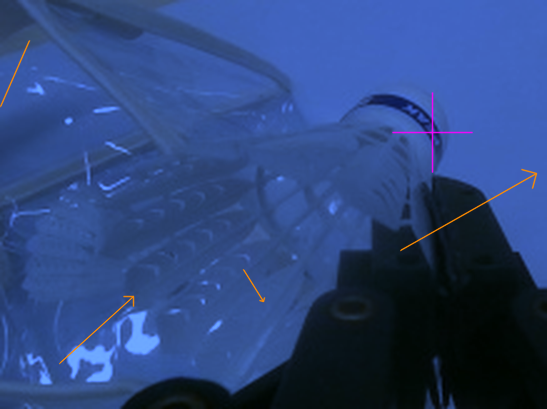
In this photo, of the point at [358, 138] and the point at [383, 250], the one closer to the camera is the point at [383, 250].
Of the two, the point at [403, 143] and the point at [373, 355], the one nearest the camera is the point at [373, 355].
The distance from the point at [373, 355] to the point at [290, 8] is 37.9 centimeters.
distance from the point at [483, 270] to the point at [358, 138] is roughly 5.7 centimeters
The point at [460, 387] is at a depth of 7.9 centimeters.
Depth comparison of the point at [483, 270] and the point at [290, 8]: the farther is the point at [290, 8].
